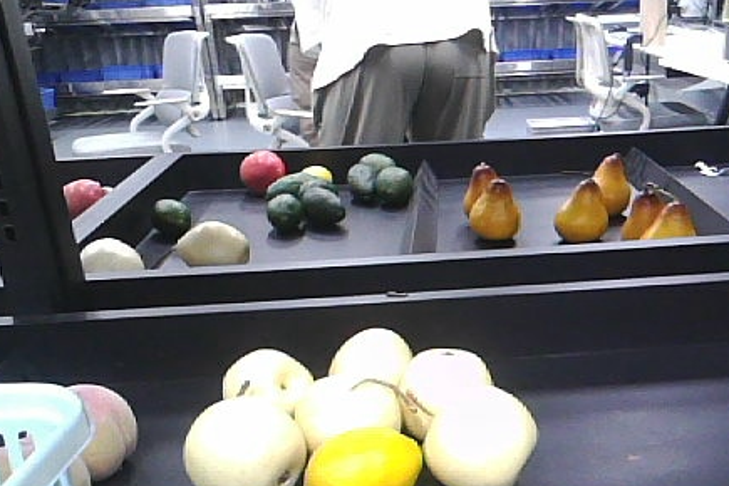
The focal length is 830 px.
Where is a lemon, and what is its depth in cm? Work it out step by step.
Position in the image: (361, 475)
Endpoints: (304, 475), (418, 475)
Size in pixels = 418 - 304 = 114 px
Real size ≈ 8.1 cm
Distance from the camera = focal length * real size / size in pixels = 830 * 8.1 / 114 = 59.0 cm
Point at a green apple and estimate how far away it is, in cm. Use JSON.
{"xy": [245, 448], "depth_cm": 58.9}
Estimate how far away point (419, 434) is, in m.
0.666
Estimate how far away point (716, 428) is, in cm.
70.7
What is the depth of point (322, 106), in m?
1.903
